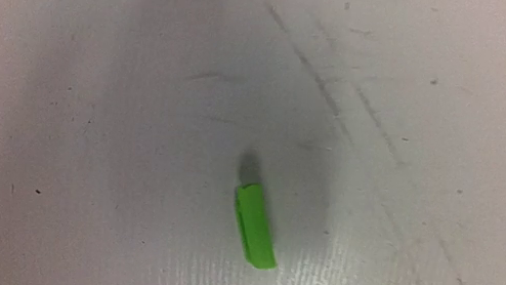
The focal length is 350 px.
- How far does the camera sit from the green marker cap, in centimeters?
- approx. 16.6 centimetres
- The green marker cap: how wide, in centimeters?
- approx. 1.4 centimetres
